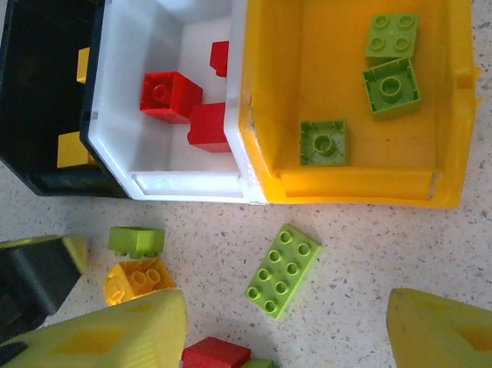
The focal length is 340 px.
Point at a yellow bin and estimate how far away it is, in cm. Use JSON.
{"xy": [309, 14], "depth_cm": 27.6}
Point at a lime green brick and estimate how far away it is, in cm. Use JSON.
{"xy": [138, 241], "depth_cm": 27.3}
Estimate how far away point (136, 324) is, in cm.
7.0
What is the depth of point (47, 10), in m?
0.310
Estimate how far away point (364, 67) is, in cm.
25.3
